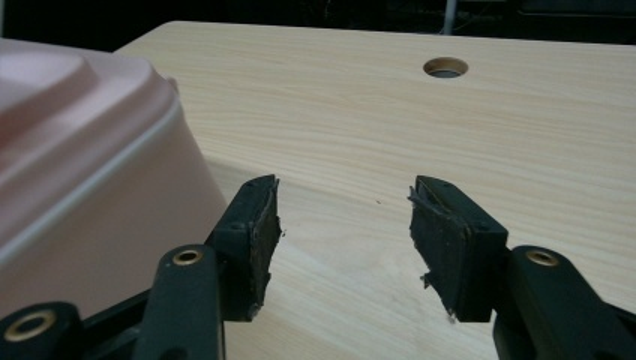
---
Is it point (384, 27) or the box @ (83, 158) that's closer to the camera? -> the box @ (83, 158)
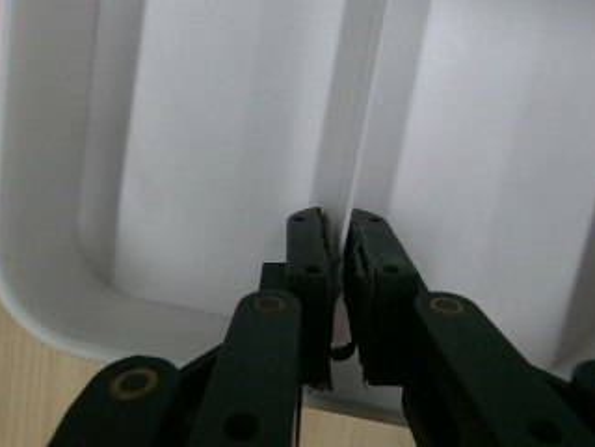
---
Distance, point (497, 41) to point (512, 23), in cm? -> 1.1 cm
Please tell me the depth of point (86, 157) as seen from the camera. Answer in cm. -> 16.2 cm
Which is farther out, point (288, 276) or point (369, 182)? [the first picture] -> point (369, 182)
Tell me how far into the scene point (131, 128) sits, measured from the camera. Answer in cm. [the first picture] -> 12.6 cm
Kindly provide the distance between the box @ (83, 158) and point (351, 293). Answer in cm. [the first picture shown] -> 16.3 cm
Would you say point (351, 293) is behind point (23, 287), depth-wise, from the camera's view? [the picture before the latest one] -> yep
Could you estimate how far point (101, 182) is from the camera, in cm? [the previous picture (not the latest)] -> 11.5 cm
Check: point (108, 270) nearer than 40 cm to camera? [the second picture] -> yep
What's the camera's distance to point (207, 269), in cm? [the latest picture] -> 17.2 cm
